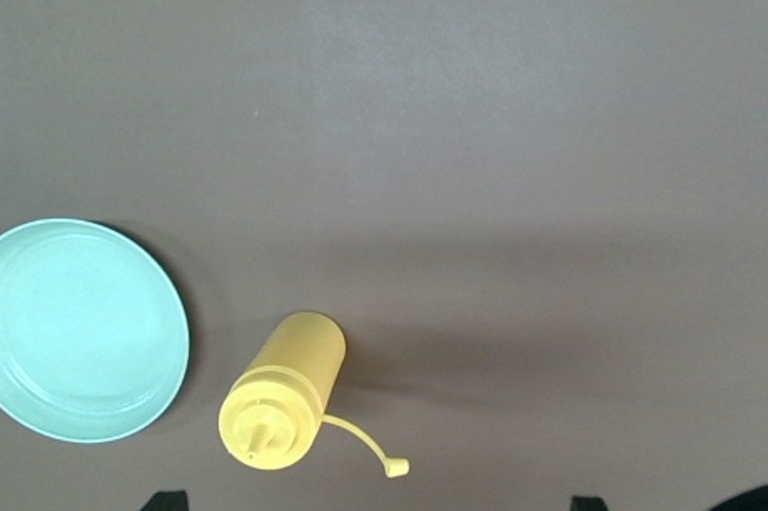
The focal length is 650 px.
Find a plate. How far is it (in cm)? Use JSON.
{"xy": [69, 314], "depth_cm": 56.3}
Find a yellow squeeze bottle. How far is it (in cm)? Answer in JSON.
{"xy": [274, 406], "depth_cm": 40.0}
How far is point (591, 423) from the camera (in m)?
0.57
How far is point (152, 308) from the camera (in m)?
0.56
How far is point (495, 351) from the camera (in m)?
0.56
